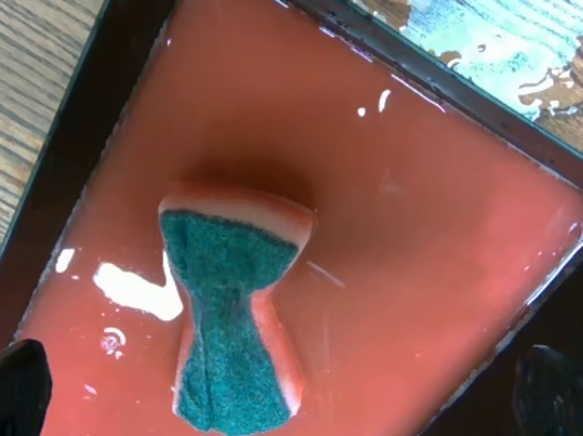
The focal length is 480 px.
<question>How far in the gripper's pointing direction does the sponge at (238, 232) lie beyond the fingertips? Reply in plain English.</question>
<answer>Depth-wise, along the approach, the sponge at (238, 232) lies in front of the fingers by 6.7 cm.</answer>
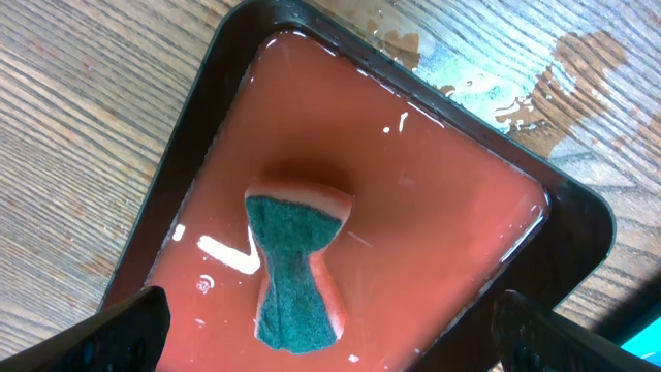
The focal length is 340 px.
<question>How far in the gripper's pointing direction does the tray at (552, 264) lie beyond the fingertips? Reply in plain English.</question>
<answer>Depth-wise, along the approach, the tray at (552, 264) lies in front of the fingers by 7.2 cm.</answer>
